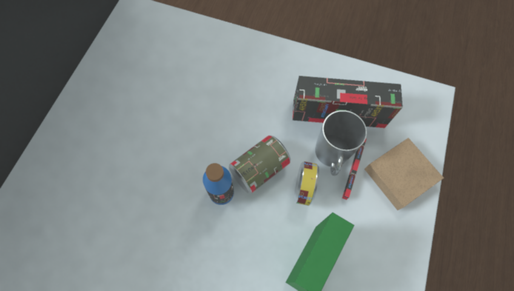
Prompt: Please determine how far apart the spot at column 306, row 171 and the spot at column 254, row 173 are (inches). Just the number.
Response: 4

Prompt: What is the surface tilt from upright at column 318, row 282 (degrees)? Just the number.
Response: 90

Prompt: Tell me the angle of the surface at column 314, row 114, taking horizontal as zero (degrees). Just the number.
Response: 90

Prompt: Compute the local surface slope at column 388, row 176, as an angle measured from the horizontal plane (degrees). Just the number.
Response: 0

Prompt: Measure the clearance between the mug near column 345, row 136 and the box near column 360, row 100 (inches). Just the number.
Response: 1

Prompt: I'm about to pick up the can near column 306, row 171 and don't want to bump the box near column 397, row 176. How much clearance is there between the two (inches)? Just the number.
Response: 4

